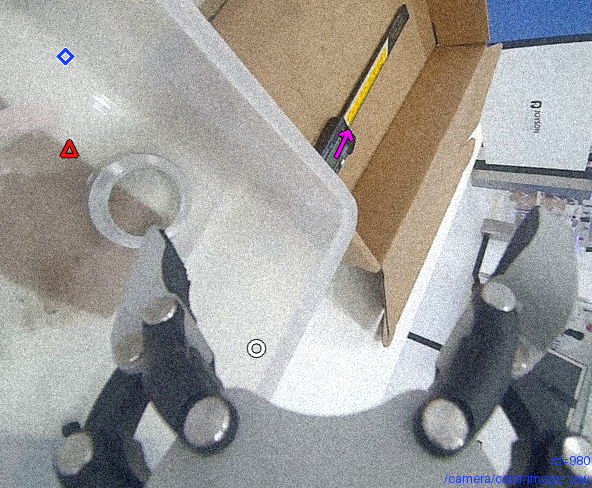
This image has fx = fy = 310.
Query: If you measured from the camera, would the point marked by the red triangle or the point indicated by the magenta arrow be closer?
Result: The point marked by the red triangle is closer to the camera.
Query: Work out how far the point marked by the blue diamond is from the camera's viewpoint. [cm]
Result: I'd say 13.3 centimeters.
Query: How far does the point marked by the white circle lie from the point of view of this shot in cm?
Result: 28.1 centimeters from the camera.
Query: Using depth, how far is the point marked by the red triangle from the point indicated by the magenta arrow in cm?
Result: They're about 19.8 centimeters apart.
